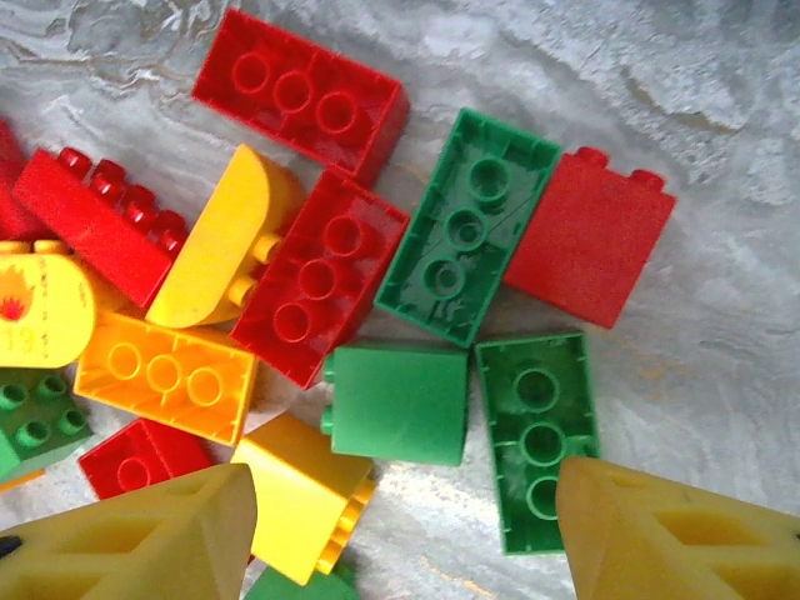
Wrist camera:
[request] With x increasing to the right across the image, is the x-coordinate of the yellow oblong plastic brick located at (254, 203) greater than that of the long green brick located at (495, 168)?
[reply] no
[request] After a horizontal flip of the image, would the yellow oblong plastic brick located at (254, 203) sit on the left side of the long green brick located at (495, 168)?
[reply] no
